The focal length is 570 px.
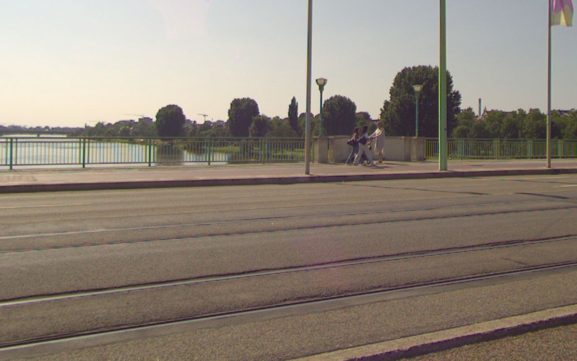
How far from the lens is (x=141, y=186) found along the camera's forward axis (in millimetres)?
14855

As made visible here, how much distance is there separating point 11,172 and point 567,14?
22.1m

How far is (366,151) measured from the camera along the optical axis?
2368cm

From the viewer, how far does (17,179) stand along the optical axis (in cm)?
1454

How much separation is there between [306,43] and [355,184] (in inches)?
220

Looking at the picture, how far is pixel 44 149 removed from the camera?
19521 millimetres

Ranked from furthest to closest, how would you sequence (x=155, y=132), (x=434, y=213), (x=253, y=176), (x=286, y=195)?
(x=155, y=132)
(x=253, y=176)
(x=286, y=195)
(x=434, y=213)

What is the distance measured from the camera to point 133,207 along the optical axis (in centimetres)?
1063

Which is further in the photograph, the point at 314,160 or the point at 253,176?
the point at 314,160

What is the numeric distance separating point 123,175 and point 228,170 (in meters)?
3.39

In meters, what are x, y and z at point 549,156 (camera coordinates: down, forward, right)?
(-1.15, 28.55, 12.80)

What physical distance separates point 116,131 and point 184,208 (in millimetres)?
12261

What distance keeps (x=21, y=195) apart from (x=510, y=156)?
74.4 feet

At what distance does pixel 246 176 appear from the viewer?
17575 mm

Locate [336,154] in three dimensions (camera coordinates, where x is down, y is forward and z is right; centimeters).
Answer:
(-109, 2505, 208)

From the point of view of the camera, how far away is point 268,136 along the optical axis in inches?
927

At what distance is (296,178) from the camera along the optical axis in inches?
701

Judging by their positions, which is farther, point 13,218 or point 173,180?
point 173,180

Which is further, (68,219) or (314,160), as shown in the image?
(314,160)

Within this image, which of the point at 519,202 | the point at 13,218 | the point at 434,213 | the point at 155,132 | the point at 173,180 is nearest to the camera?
the point at 13,218

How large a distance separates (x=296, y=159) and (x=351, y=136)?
2661 mm

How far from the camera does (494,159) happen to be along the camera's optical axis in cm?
2563

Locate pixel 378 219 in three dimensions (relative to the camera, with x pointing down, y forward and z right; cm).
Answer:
(56, 882, 136)
